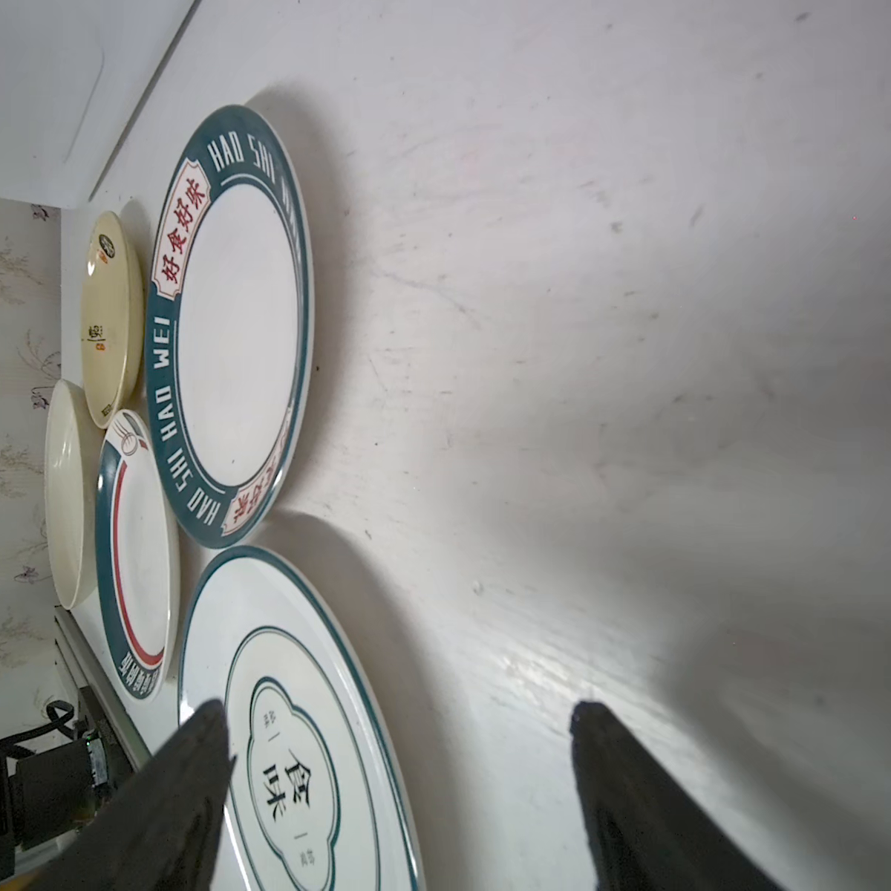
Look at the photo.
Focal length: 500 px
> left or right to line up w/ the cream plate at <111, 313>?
Left
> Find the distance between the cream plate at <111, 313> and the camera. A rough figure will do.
~17 in
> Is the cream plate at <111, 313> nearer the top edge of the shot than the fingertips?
Yes
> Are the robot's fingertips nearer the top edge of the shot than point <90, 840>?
Yes
